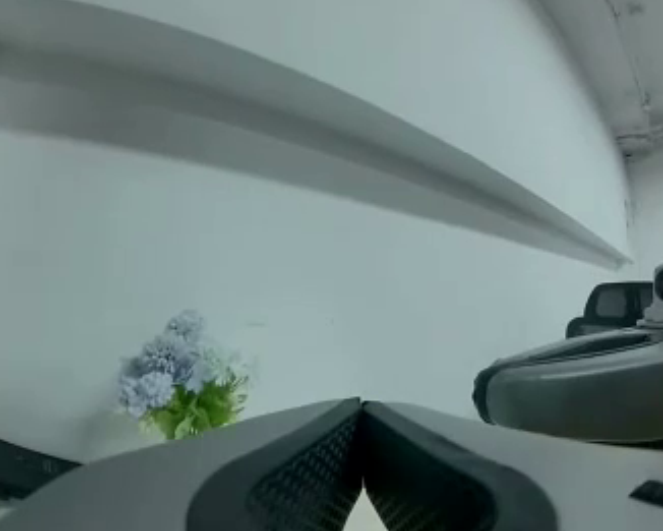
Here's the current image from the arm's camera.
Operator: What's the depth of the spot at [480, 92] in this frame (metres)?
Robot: roughly 0.767 m
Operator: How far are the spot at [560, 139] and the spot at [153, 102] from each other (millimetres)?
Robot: roughly 1669 mm
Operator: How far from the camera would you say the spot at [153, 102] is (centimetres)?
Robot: roughly 46.1 cm
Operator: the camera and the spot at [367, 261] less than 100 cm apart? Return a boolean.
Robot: true
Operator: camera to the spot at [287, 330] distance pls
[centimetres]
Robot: roughly 61.0 cm
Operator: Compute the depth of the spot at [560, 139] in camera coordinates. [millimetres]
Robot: roughly 1205 mm
